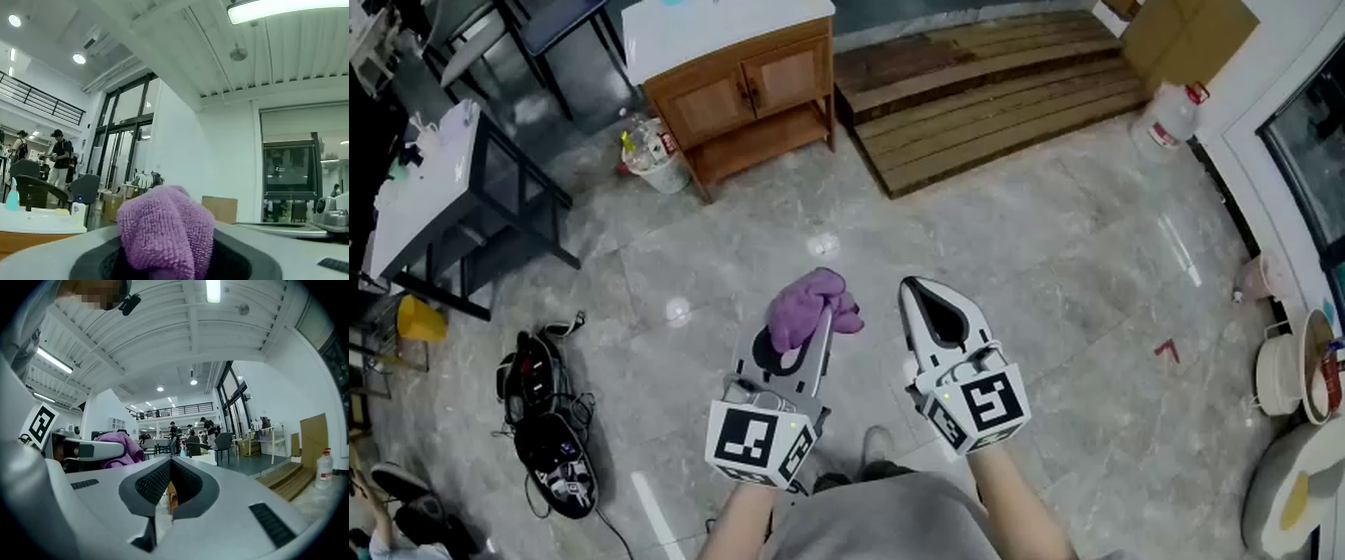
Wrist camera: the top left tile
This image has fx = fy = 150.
- Give the depth of point column 43, row 43 relative to the camera. Use cm. Round it. Format: JSON
- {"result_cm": 378}
- Which is the more faraway one, point column 101, row 56 or point column 192, row 60? Format: JSON
- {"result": "point column 101, row 56"}
- closest to cam between point column 297, row 214 and point column 190, row 144? Format: JSON
- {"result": "point column 297, row 214"}
- Does point column 288, row 101 or point column 261, row 243 sit farther from the camera? Format: JSON
- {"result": "point column 288, row 101"}
- How far does point column 43, row 43 sit from point column 261, row 243, in cm? Round it. Format: JSON
- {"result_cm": 685}
